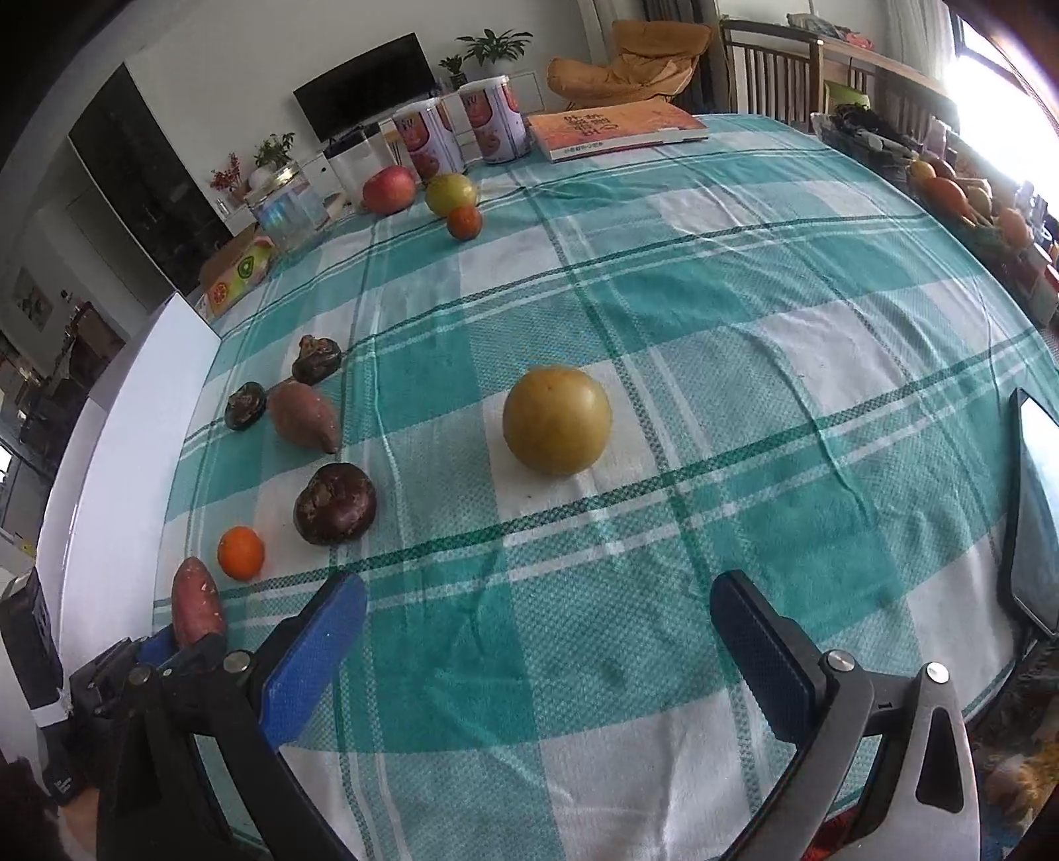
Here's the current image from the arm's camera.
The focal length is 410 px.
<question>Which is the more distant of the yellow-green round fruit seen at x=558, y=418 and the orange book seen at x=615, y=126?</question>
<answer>orange book</answer>
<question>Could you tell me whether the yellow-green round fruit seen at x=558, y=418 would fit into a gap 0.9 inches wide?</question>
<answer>No</answer>
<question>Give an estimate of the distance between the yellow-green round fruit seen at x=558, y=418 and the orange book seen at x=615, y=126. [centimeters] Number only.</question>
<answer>45.2</answer>
